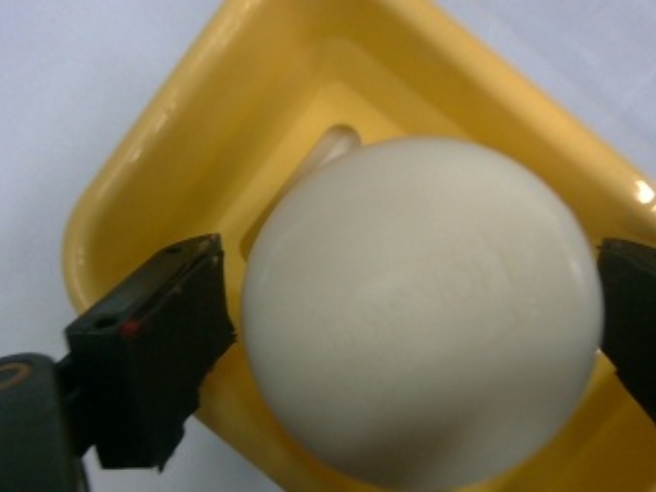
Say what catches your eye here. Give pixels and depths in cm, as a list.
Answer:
- yellow dish [169,132]: 9.0 cm

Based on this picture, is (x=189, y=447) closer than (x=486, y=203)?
No

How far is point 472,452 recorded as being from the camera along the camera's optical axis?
2.66 inches

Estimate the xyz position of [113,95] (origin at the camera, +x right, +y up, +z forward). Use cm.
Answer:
(-6.0, 4.2, 13.0)

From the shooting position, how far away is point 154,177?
9.5 centimetres

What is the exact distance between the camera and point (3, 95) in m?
0.136

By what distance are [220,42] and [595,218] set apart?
3.24 inches

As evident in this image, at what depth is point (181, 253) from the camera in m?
0.085

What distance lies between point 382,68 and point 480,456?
0.264 ft

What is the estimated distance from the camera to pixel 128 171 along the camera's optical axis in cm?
8.9

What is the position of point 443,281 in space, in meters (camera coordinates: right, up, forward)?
(0.018, -0.005, 0.067)

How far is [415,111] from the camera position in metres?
0.103

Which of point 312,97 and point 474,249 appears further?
point 312,97

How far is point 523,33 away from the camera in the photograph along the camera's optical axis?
0.366 feet

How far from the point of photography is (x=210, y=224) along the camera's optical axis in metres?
0.114

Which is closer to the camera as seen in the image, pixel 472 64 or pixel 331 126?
pixel 472 64
